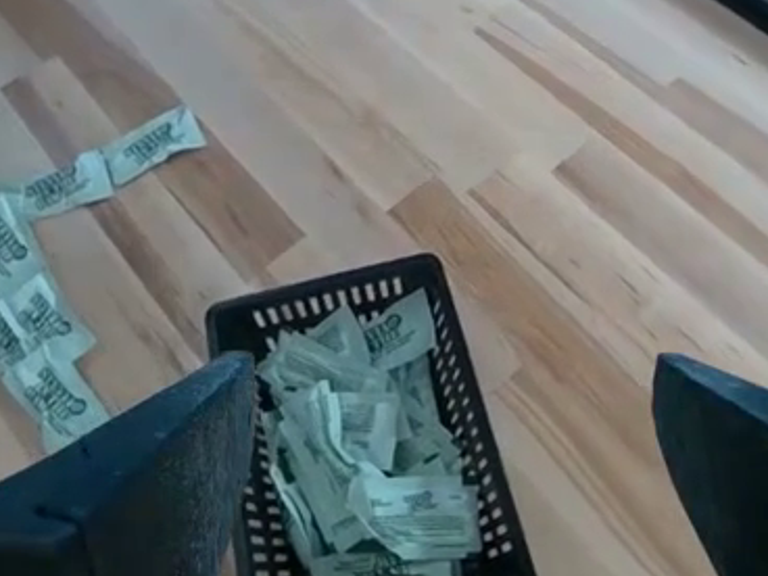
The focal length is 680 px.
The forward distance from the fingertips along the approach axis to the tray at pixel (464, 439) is 15.6 cm.
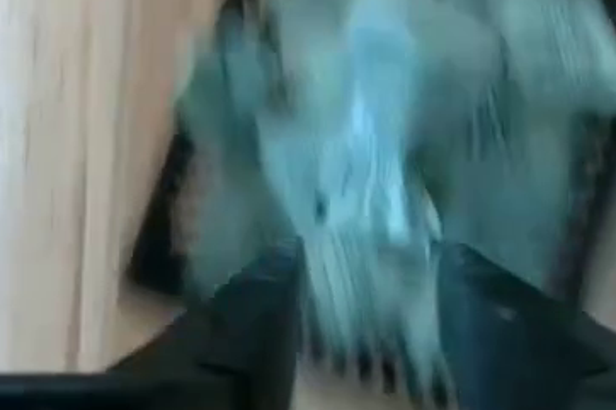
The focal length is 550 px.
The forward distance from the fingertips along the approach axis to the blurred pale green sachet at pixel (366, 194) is 2.7 cm.
